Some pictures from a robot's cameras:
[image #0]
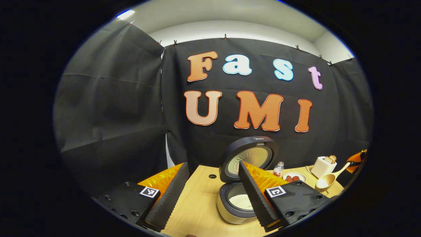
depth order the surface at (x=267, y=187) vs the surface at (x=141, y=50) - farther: surface at (x=141, y=50)
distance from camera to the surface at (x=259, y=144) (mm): 307
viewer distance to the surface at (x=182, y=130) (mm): 981
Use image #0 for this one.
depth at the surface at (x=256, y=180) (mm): 88
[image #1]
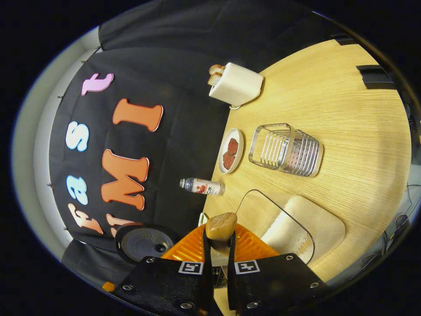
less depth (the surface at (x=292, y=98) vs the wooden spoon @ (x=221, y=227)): wooden spoon @ (x=221, y=227)
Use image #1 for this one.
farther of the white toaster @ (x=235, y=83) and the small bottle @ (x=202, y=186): small bottle
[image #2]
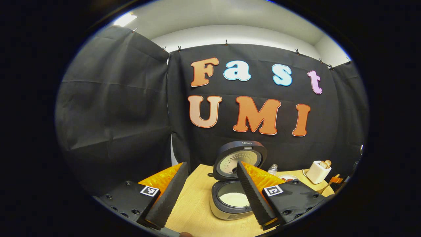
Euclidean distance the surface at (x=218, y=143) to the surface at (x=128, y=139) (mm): 729
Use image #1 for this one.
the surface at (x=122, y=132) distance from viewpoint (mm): 667
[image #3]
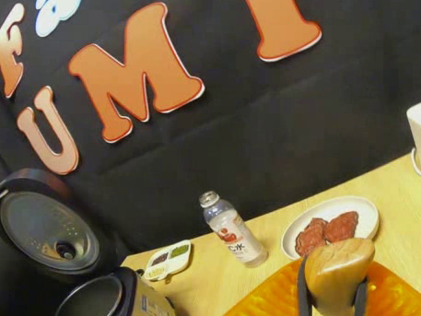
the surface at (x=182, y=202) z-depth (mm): 876
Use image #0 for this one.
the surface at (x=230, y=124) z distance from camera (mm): 797
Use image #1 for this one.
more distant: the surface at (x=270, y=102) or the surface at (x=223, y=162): surface at (x=223, y=162)
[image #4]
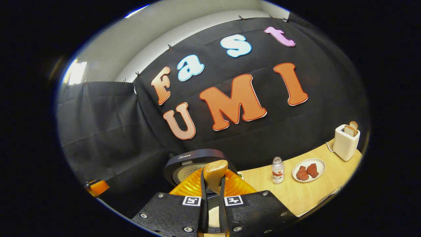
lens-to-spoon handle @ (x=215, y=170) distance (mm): 106
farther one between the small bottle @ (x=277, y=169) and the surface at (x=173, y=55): surface at (x=173, y=55)
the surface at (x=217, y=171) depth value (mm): 106
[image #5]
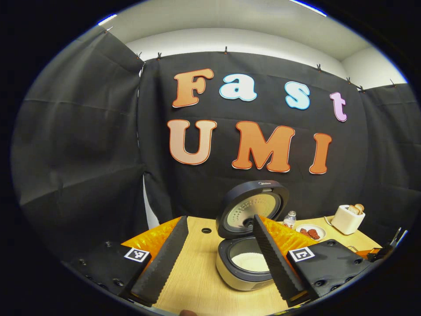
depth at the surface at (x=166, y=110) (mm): 845
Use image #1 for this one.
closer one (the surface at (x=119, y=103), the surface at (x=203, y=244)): surface at (x=203, y=244)
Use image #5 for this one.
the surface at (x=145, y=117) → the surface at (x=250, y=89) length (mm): 730
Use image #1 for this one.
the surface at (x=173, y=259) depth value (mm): 71
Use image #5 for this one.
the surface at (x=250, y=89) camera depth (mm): 746
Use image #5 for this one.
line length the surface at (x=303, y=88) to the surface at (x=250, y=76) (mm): 378
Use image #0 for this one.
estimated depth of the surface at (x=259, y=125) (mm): 742
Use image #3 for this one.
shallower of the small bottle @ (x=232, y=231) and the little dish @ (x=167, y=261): small bottle
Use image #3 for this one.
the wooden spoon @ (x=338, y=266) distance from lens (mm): 102
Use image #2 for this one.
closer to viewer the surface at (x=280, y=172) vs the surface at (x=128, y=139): surface at (x=128, y=139)
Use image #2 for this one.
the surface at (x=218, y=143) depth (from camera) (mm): 896
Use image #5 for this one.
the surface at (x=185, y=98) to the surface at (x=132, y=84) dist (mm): 434
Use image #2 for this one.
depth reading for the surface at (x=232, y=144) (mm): 361
